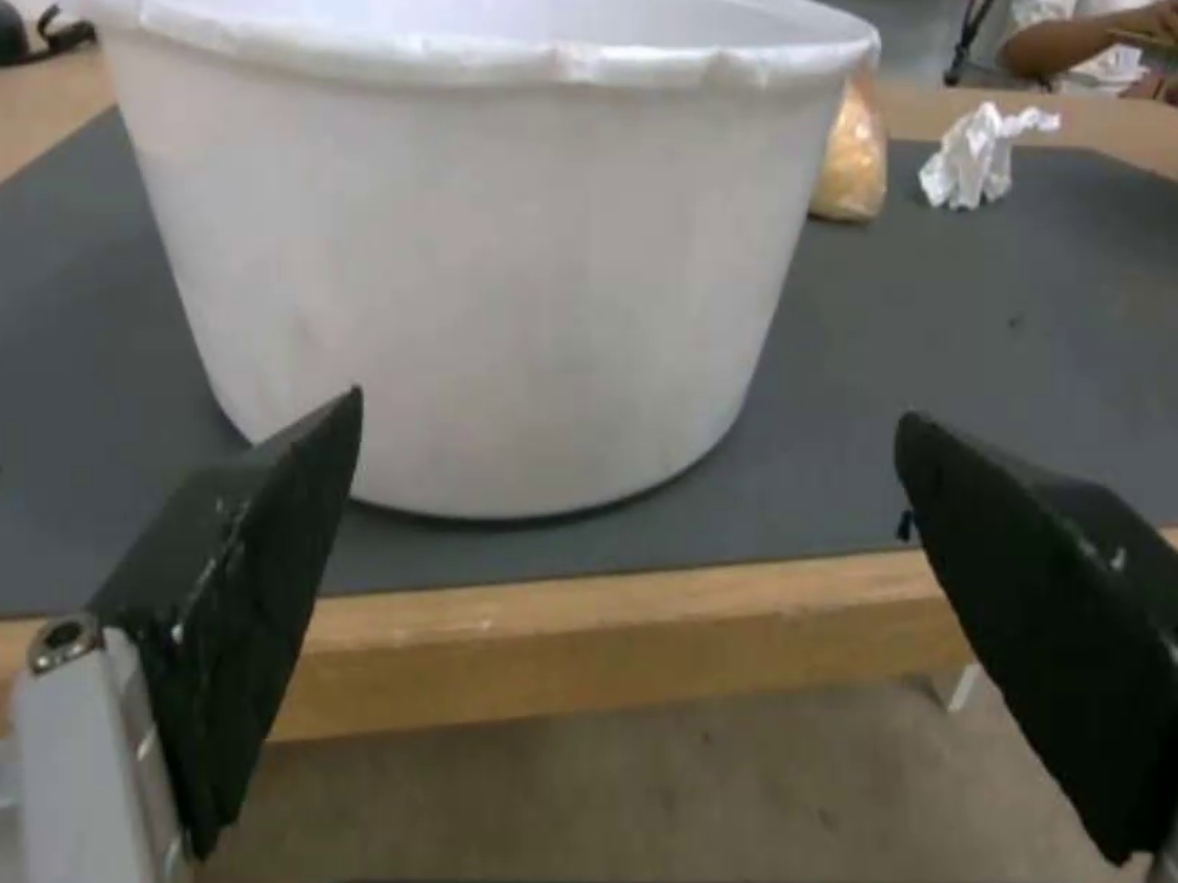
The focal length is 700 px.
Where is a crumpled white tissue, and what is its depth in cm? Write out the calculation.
Pixel: (980, 153)
Endpoints: (952, 126), (1010, 172)
Size in pixels = sqrt((1010 - 952)^2 + (172 - 126)^2) = 74 px
Physical size ≈ 4.7 cm
Depth = focal length * physical size / size in pixels = 700 * 4.7 / 74 = 44.5 cm
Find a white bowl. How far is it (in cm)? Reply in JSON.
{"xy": [475, 216], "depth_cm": 15.1}
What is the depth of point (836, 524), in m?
0.209
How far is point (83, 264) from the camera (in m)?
0.283
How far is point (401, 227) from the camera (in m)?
0.151
